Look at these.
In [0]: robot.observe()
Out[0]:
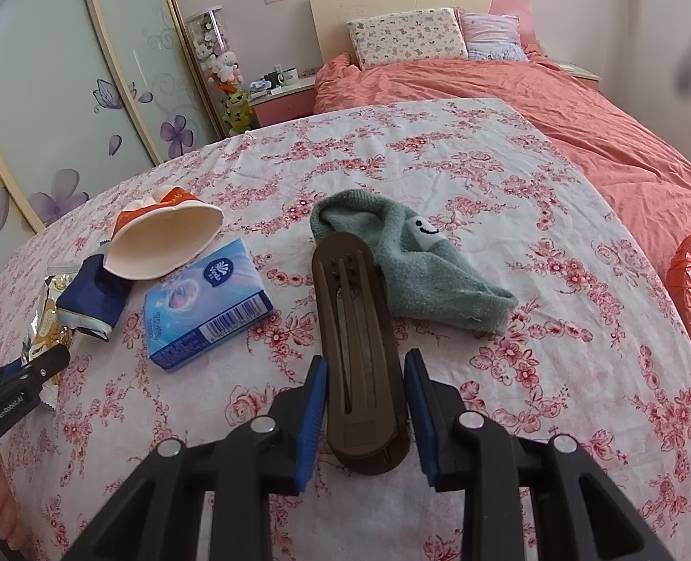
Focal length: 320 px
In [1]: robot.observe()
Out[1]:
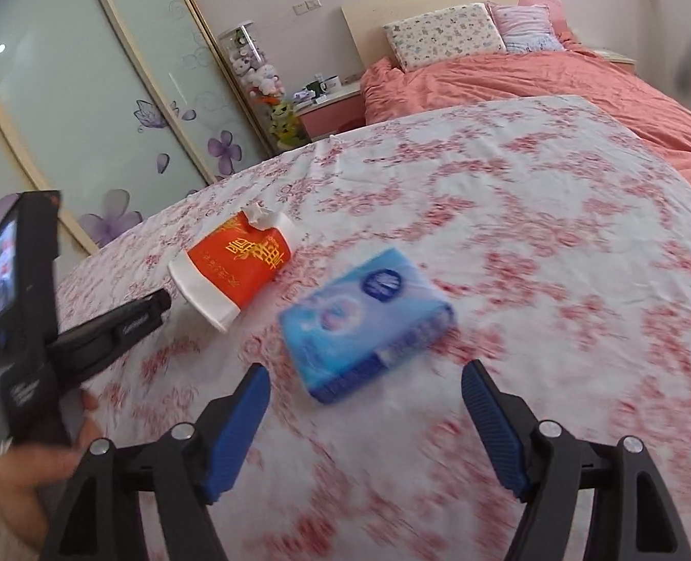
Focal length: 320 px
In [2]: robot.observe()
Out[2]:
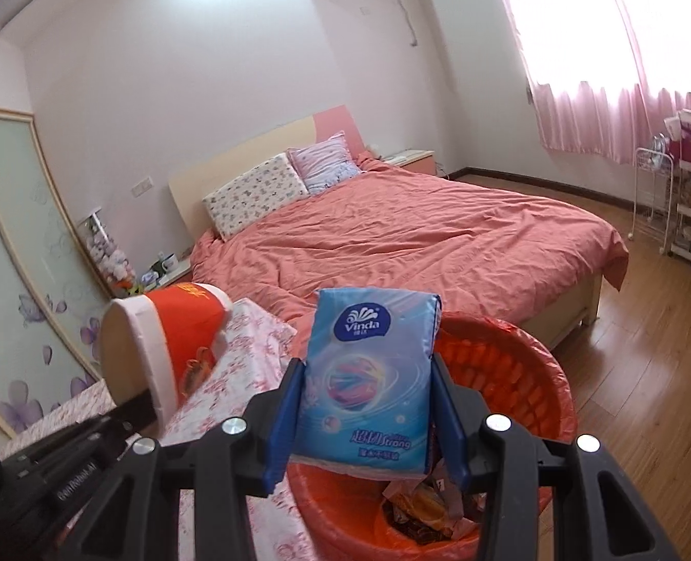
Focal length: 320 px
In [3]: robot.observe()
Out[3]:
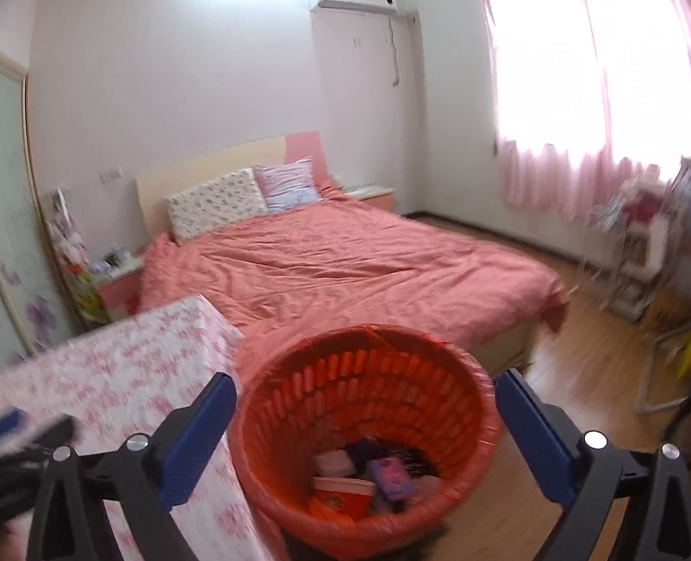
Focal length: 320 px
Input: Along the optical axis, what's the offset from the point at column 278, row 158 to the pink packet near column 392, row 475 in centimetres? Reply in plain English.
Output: Approximately -186.5 centimeters.
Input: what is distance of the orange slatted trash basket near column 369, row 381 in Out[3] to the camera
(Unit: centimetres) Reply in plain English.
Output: About 44.0 centimeters.
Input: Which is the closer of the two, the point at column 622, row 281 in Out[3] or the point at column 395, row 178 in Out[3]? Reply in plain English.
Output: Should be the point at column 622, row 281 in Out[3].
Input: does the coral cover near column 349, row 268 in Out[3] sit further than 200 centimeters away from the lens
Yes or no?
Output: No.
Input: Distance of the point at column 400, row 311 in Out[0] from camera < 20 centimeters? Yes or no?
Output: Yes.
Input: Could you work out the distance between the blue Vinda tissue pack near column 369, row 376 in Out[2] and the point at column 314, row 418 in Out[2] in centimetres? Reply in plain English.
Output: 2.4 centimeters
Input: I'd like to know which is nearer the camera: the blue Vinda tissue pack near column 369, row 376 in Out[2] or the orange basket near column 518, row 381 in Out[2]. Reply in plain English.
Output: Closer: the blue Vinda tissue pack
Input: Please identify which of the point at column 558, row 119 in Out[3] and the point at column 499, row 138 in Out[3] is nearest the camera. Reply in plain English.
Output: The point at column 558, row 119 in Out[3] is closer.
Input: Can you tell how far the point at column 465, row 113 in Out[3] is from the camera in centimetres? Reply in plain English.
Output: Its depth is about 238.0 centimeters.
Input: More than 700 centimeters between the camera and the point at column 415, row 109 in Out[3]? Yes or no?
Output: No.
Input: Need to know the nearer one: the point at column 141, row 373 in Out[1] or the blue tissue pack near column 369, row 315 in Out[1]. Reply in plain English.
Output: That would be the blue tissue pack near column 369, row 315 in Out[1].
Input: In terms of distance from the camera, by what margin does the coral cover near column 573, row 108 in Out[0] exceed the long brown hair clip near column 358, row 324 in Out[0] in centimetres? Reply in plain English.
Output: Around 75.4 centimeters, I think.
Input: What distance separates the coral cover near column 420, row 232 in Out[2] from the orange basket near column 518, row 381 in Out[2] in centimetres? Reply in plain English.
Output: Roughly 87.8 centimeters in a straight line.
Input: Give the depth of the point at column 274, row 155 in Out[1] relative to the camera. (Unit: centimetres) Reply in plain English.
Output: It's about 224.9 centimeters away.
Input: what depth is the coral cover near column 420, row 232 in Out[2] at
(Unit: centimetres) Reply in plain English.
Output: It's roughly 112.7 centimeters from the lens.
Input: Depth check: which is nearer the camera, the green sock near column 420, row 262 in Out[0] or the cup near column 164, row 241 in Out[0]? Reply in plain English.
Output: The green sock, it seems.
